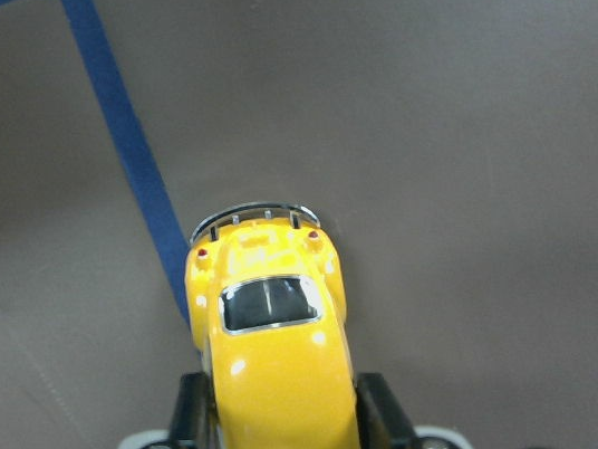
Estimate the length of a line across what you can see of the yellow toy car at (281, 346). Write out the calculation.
True size ~ 4.0 cm
Opposite edges: (203, 355), (344, 339)
Apparent size = sqrt((344 - 203)**2 + (355 - 339)**2) = 142 px
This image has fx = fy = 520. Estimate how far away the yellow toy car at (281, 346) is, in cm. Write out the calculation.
Distance = focal length * true size / apparent size = 520 * 4.0 / 142 = 14.6 cm
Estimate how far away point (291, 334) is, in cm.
13.6
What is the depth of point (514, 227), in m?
0.177
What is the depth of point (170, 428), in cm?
12.7
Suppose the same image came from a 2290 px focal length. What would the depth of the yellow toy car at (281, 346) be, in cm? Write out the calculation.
Distance = focal length * true size / apparent size = 2290 * 4.0 / 142 = 64.5 cm
